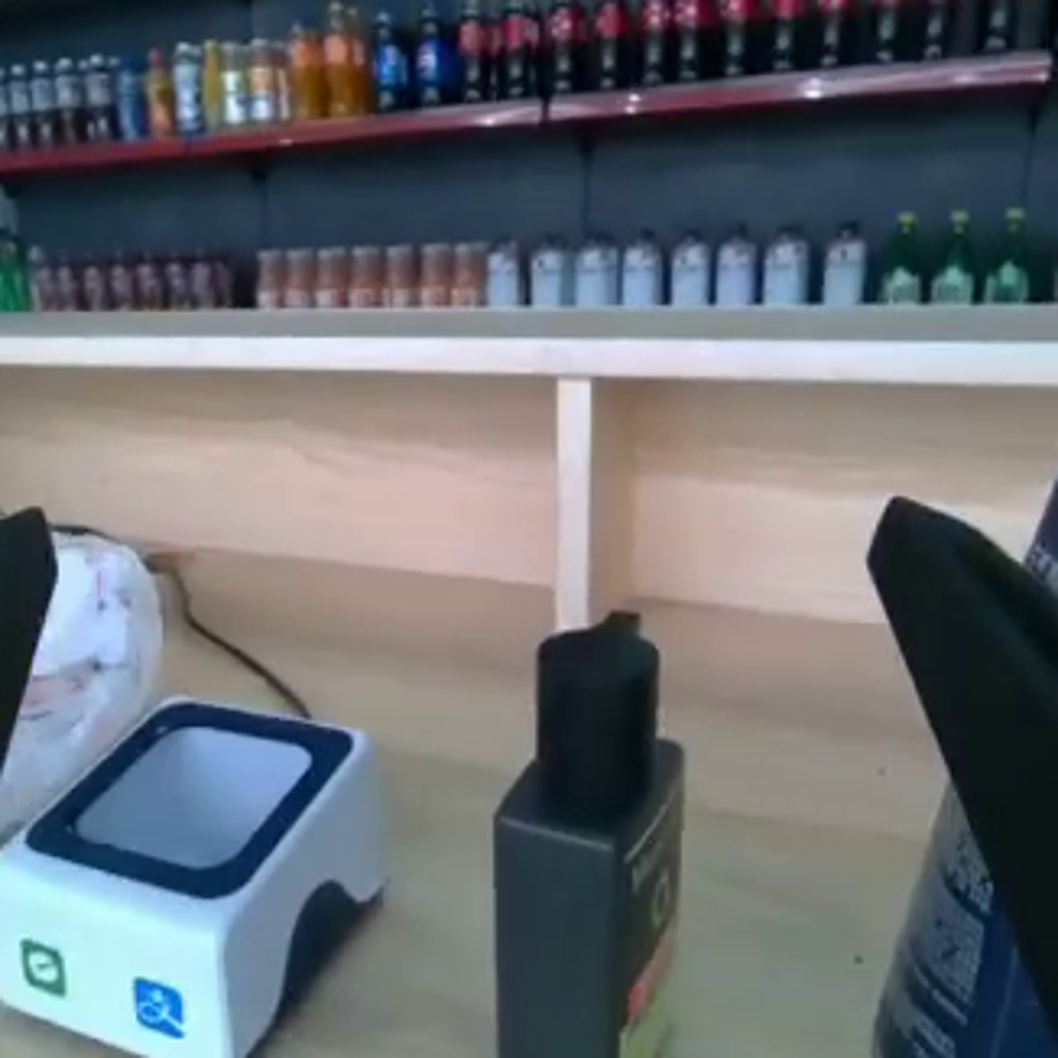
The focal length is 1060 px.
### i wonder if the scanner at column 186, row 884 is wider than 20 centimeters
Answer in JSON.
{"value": false}

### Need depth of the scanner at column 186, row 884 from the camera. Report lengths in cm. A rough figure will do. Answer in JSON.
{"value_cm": 32}

